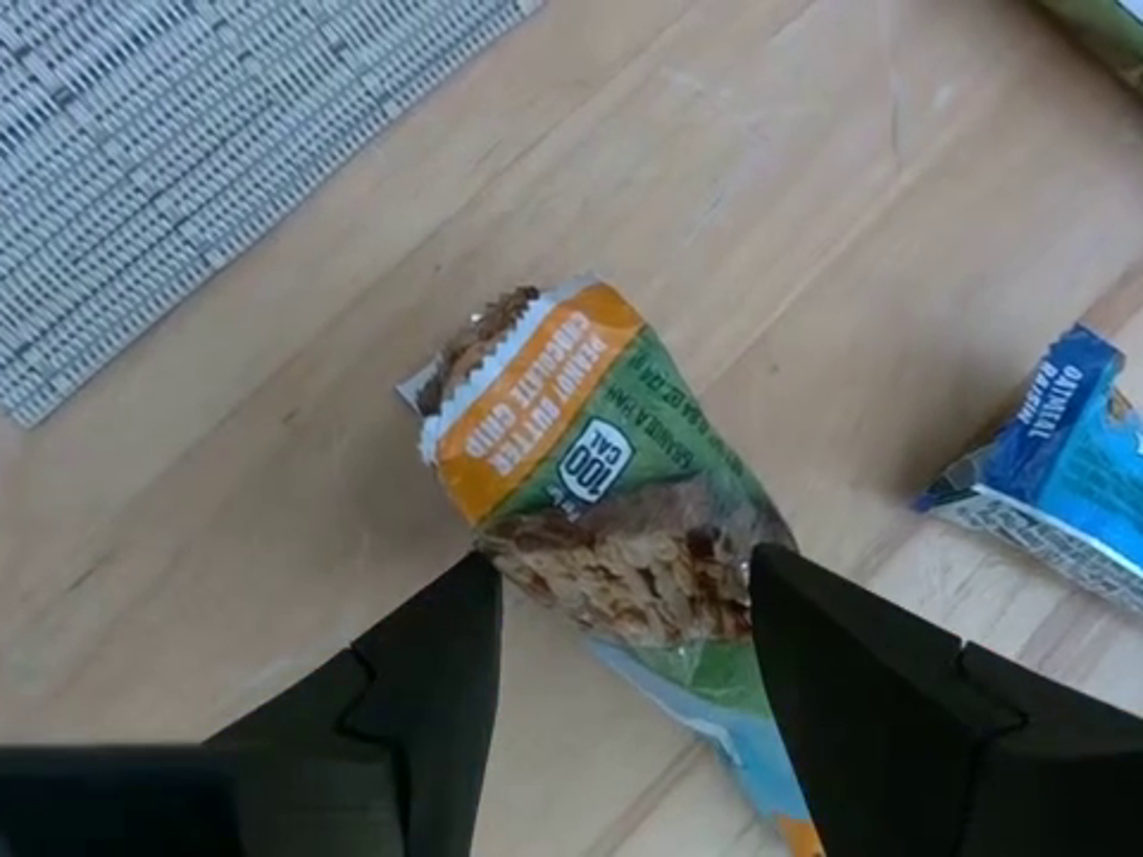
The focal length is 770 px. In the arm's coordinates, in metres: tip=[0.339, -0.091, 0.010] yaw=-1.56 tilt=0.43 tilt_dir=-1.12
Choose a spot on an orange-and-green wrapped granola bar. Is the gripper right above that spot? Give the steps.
Orange-and-green wrapped granola bar: pixel (579, 465)
Going straight down, the gripper lands at: (620, 570)
Offset right in the picture: about -0.008 m
Offset up in the picture: about 0.017 m
Picture right, in the arm's axes = (cos(yaw), sin(yaw)) = (cos(-1.56), sin(-1.56)) = (0.011, -1.000)
Picture up, in the arm's axes = (-sin(yaw), cos(yaw)) = (1.000, 0.011)
Move = offset right * picture right + offset up * picture up = -0.008 * (0.011, -1.000) + 0.017 * (1.000, 0.011) = (0.017, 0.008) m
Target = tip + move = (0.339, -0.091) + (0.017, 0.008) = (0.356, -0.083) m
Length of the move = sqrt(0.017^2 + 0.008^2) = 0.019 m
Lined up (within 0.02 m)? 0.019 < 0.02, so yes
